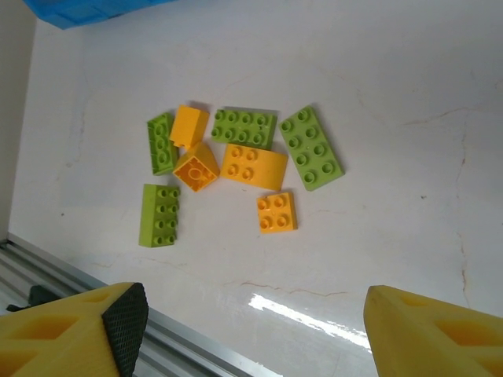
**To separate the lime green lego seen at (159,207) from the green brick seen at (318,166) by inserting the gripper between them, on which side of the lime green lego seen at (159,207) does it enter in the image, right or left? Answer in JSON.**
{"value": "right"}

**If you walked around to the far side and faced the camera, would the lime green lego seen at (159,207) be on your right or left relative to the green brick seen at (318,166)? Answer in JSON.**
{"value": "right"}

